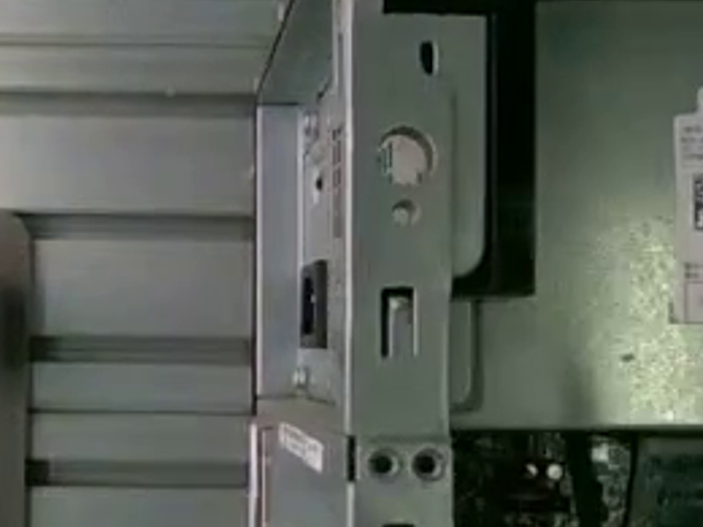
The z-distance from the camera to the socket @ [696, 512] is 13.7 in.
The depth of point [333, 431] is 7.2 in.
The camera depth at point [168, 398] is 13.3 in.
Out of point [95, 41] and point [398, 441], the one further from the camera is point [95, 41].
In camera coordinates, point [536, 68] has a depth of 7.8 in.
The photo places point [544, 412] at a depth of 7.6 in.
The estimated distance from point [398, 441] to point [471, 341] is 1.1 in.
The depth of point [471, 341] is 7.5 in.
